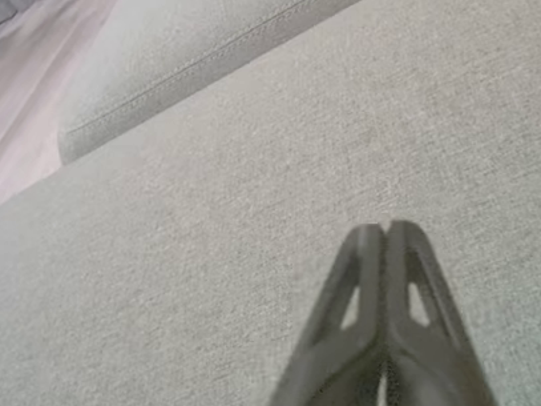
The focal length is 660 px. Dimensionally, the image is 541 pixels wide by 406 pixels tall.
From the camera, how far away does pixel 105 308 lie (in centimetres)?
28.1

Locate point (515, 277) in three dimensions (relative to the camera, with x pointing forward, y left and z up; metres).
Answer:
(0.170, -0.066, -0.020)

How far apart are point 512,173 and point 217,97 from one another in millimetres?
233

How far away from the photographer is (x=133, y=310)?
267mm

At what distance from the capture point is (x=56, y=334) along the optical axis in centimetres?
29.0

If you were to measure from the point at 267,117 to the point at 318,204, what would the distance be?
9.2 cm

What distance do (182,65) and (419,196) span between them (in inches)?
17.75

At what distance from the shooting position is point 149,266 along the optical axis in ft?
0.929

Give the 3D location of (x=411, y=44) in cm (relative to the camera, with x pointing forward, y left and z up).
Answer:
(28.9, -6.3, 7.2)

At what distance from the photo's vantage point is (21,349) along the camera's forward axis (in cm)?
30.1

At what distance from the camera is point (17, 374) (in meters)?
0.288

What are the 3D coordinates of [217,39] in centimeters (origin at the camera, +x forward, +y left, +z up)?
(61.2, 4.7, 14.9)

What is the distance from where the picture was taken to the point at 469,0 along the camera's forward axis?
0.290m

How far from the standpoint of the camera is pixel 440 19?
0.291 metres

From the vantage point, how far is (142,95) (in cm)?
64.4
